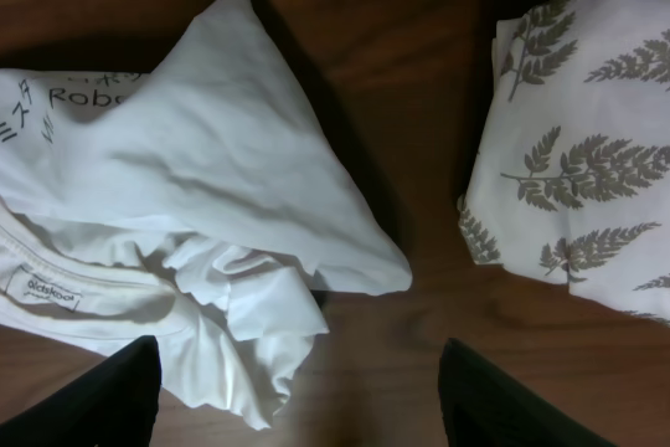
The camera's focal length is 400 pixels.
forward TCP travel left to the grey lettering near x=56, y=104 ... 17.0 centimeters
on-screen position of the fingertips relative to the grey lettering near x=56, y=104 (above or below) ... Below
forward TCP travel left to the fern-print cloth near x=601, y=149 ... 15.6 centimeters
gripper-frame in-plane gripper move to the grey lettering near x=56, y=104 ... Left by 14.4 centimeters, up by 3.6 centimeters
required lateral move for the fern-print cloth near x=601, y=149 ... Right
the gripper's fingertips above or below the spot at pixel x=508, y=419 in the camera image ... Above
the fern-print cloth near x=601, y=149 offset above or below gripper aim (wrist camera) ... Up by 1.3 centimeters
